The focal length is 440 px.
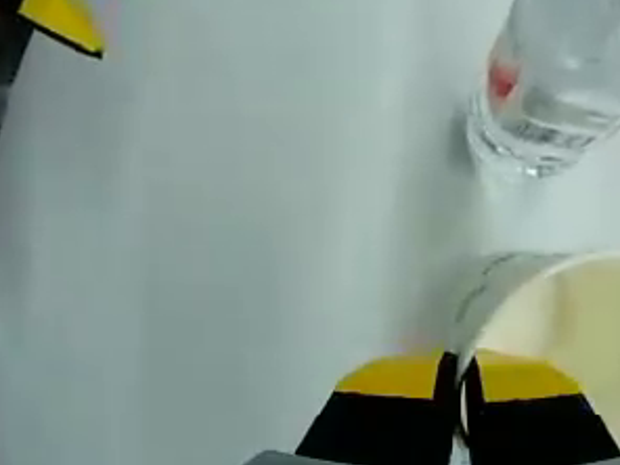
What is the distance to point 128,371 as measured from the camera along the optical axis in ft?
0.768

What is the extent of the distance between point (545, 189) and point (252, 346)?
6.88 inches

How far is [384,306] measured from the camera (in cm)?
21.7

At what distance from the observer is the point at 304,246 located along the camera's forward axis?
0.227 metres

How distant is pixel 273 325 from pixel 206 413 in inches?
2.56

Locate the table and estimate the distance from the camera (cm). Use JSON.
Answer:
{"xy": [264, 170], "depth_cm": 23.5}

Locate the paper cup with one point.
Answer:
(591, 325)

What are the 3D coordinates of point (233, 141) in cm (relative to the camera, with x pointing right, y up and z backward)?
(-4.4, 4.8, -24.1)

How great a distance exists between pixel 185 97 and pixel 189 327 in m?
0.128

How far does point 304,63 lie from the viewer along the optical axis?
0.241 metres

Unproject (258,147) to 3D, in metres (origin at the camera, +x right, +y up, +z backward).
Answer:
(-0.029, 0.044, -0.238)

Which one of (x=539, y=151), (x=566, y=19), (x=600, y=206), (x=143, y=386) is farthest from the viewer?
(x=143, y=386)

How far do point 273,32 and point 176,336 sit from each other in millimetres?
180

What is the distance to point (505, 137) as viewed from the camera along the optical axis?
0.515ft

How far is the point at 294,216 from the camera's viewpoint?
230 mm

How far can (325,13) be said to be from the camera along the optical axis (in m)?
0.244

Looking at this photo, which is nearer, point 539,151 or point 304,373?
point 539,151

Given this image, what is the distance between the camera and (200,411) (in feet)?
0.737
